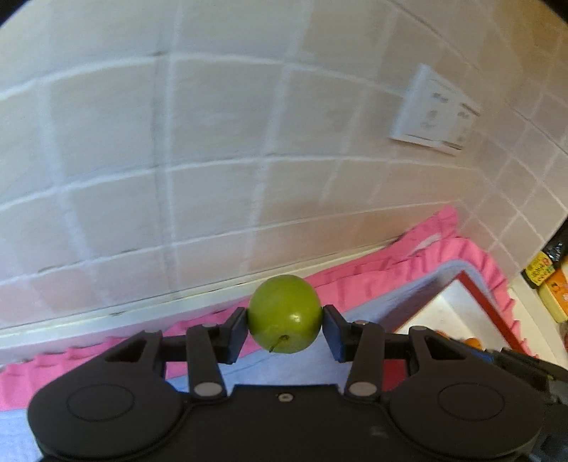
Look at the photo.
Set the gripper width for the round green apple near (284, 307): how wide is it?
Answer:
around 40mm
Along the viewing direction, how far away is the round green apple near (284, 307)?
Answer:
around 133mm
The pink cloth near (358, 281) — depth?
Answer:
around 347mm
